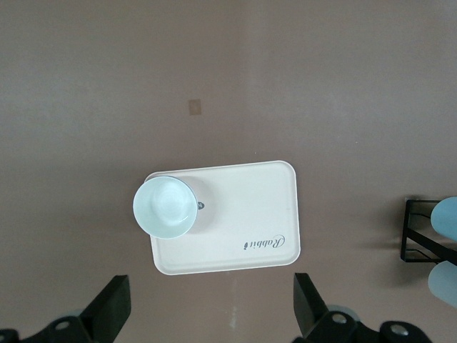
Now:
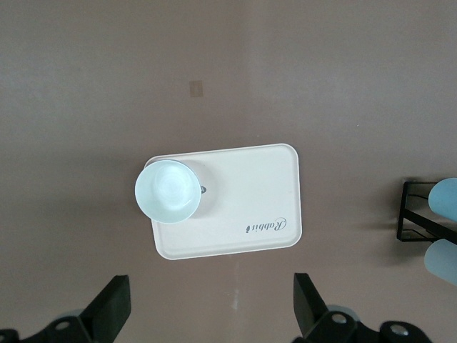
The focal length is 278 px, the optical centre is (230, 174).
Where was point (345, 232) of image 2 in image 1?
[346, 251]
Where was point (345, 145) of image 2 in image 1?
[343, 162]
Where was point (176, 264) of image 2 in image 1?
[174, 279]
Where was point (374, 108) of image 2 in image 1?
[373, 125]
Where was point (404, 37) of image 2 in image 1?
[401, 55]
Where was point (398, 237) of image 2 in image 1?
[401, 257]
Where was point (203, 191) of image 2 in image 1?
[201, 207]
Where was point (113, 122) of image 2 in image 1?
[116, 139]
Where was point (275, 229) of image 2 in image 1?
[274, 246]
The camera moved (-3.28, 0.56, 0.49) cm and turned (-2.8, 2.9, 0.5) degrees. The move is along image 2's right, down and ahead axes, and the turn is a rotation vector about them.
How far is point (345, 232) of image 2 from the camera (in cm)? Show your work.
In image 1: (346, 251)
Lens distortion: small
With the camera's turn undone = (346, 251) rotated by (2.8, -2.9, -0.5) degrees = (329, 234)
Parallax in x = 329 - 345 = -16 px
Pixels from centre = 329 - 230 = 99 px
Depth = (focal length × move right - pixels from centre × move ahead) / parallax = (278 × (-3.28) - 99 × 0.49) / (-16) = (-911.84 - 48.51) / (-16) = -960.35 / (-16) = 60.0 cm
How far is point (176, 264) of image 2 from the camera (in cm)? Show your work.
In image 1: (174, 279)
Lens distortion: small
With the camera's turn undone = (174, 279) rotated by (2.8, -2.9, -0.5) degrees = (161, 265)
Parallax in x = 161 - 176 = -15 px
Pixels from centre = 161 - 230 = -69 px
Depth = (focal length × move right - pixels from centre × move ahead) / parallax = (278 × (-3.28) - (-69) × 0.49) / (-15) = (-911.84 - (-33.81)) / (-15) = -878.03 / (-15) = 58.5 cm
